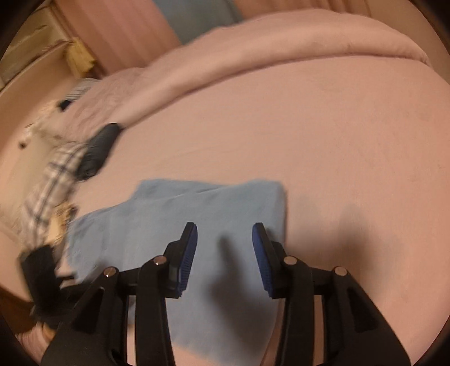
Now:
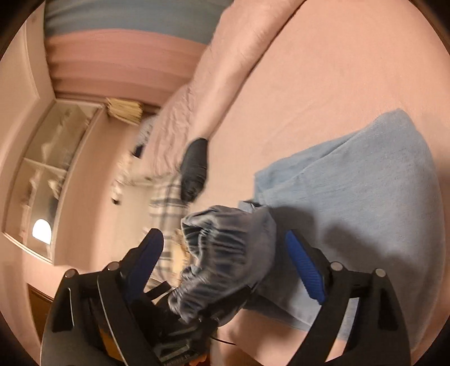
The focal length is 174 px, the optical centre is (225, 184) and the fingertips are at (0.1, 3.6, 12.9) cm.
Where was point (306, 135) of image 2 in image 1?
[195, 169]
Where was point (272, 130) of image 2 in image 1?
[174, 151]
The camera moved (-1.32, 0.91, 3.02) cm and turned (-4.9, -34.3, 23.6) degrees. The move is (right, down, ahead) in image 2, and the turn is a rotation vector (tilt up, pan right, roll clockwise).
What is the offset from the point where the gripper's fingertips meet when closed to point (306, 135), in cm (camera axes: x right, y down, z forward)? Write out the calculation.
In image 1: (195, 169)
Lens distortion: too large to triangulate
Estimated depth ≈ 21.3 cm
Right of the camera ≈ 11.1 cm
Down from the camera ≈ -6.6 cm
From the fingertips = (right, down, depth) - fingertips = (11.1, -6.6, 21.3) - (0.1, 3.6, 12.9) = (11.0, -10.2, 8.4) cm
Between the fingers? no
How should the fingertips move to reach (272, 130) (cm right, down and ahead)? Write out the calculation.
In image 1: (174, 151)
Lens distortion: small
With the camera's turn undone = (174, 151) rotated by (4.9, 34.3, -23.6) degrees = (266, 138)
Parallax in y = 138 - 130 = 8 px, too small to triangulate
Estimated depth ≈ 29.8 cm
Right of the camera ≈ 8.5 cm
Down from the camera ≈ -9.8 cm
From the fingertips = (right, down, depth) - fingertips = (8.5, -9.8, 29.8) - (0.1, 3.6, 12.9) = (8.4, -13.4, 16.9) cm
Between the fingers? no
